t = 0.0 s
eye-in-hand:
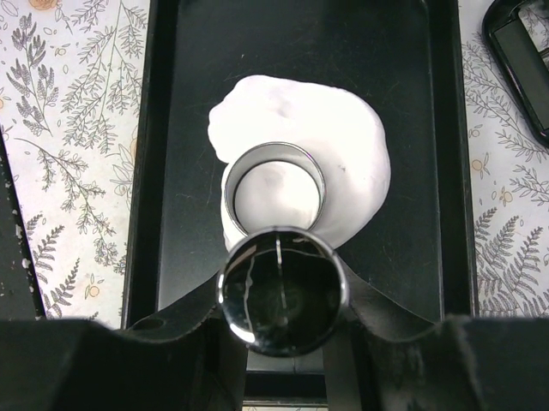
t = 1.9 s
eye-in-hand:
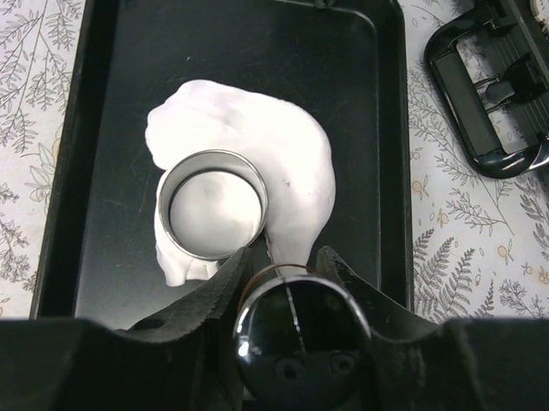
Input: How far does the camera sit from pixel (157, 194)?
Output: 266 millimeters.
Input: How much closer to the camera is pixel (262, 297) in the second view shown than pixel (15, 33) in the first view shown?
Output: 233 millimeters.
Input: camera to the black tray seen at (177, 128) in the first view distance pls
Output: 298 millimeters.
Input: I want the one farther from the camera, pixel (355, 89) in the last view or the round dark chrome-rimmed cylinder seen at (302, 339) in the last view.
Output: Pixel (355, 89) in the last view.
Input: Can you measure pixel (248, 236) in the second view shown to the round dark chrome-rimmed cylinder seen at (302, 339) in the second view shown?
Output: 183 millimeters.
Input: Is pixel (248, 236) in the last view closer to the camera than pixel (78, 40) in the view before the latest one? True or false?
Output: True.
